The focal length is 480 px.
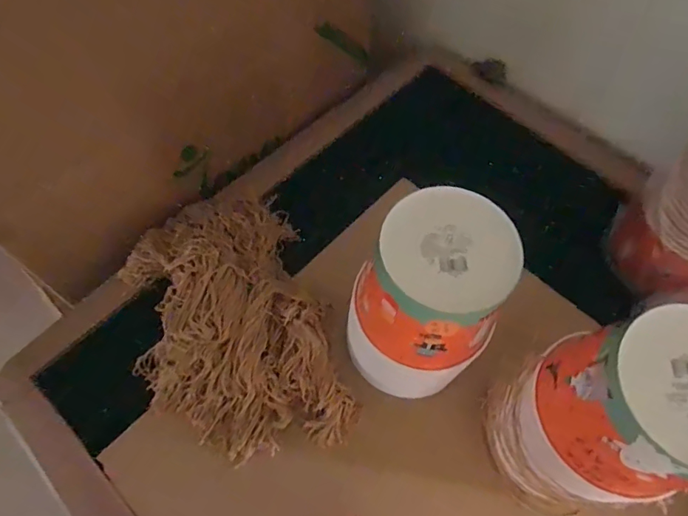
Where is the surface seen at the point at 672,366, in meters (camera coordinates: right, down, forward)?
(0.261, 0.086, 0.381)

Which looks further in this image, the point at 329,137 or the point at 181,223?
the point at 329,137

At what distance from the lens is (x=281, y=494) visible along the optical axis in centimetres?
57.9

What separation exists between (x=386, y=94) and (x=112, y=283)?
1.787ft

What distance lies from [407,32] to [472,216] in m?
0.515

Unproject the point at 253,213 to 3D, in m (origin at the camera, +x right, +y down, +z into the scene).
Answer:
(-0.138, -0.068, 0.727)

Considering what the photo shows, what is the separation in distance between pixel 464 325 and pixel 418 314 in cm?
4.3

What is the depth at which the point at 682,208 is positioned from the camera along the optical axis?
22.50 inches

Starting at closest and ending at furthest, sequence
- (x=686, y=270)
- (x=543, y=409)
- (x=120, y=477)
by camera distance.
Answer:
(x=543, y=409) < (x=120, y=477) < (x=686, y=270)

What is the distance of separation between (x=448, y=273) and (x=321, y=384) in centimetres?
25.1

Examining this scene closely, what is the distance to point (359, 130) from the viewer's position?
834mm

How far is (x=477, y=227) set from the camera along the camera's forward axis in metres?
0.449

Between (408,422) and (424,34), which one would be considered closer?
(408,422)

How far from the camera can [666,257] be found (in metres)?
0.657

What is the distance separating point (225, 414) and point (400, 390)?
0.221 meters

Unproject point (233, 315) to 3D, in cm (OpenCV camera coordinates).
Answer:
(-14.1, 7.3, 60.7)

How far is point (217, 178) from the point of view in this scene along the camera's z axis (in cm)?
75.5

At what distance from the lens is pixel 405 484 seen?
587 mm

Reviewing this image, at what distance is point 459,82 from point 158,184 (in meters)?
0.538

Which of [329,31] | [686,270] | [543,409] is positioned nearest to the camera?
[543,409]

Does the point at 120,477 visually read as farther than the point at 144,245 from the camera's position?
No

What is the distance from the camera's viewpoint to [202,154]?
0.723 metres

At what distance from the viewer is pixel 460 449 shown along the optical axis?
60.1 centimetres
